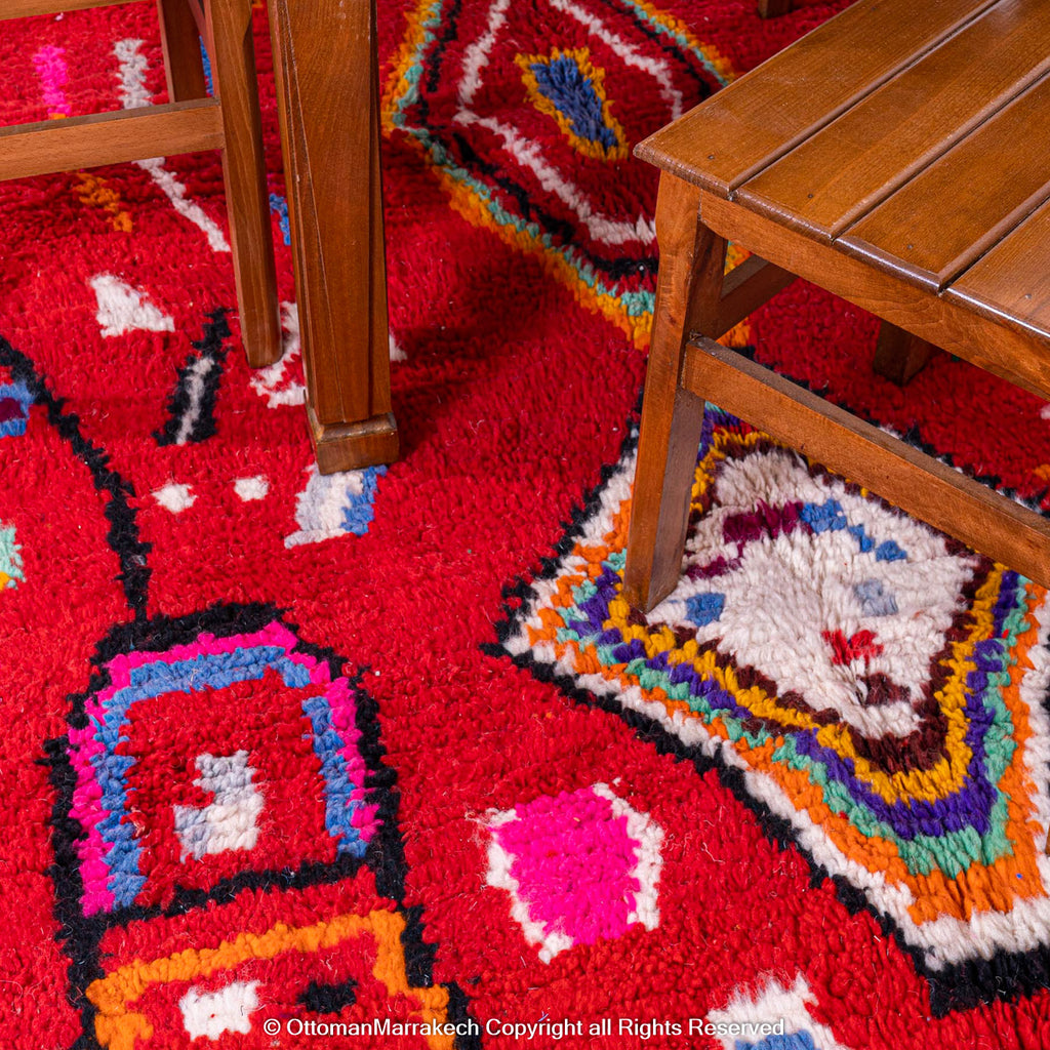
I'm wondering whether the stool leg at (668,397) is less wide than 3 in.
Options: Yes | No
Yes
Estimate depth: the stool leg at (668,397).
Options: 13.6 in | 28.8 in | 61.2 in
61.2 in
